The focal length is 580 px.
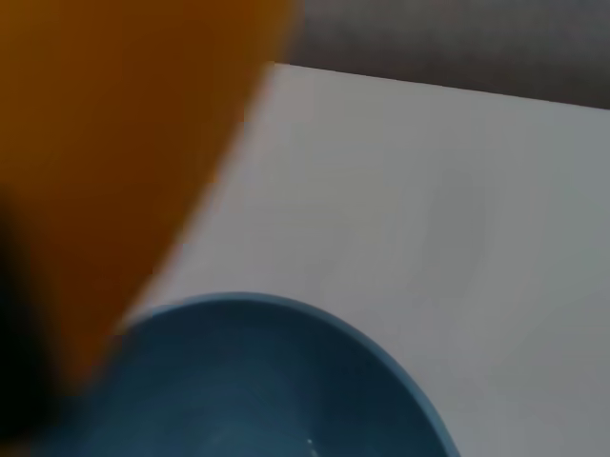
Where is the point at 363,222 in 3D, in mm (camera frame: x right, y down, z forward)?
(36, -5, 398)

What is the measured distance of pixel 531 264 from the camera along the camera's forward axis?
14.21 inches

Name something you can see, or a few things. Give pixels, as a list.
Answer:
- banana (125, 143)

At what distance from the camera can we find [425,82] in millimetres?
550

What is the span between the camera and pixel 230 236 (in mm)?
402

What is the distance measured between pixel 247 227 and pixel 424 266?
126mm

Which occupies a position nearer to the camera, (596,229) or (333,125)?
(596,229)

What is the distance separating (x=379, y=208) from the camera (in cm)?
40.6

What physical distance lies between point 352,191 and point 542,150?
0.473 feet

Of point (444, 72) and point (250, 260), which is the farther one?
point (444, 72)

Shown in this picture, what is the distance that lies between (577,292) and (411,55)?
0.284 meters

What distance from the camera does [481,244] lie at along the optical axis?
1.231ft

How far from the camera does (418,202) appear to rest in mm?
406

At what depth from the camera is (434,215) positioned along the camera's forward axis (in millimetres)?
396

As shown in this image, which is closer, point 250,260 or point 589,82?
point 250,260

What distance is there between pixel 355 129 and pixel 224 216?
5.21 inches

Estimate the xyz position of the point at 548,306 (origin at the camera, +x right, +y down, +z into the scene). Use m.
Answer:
(0.139, 0.045, 0.340)

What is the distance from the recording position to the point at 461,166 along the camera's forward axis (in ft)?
1.397
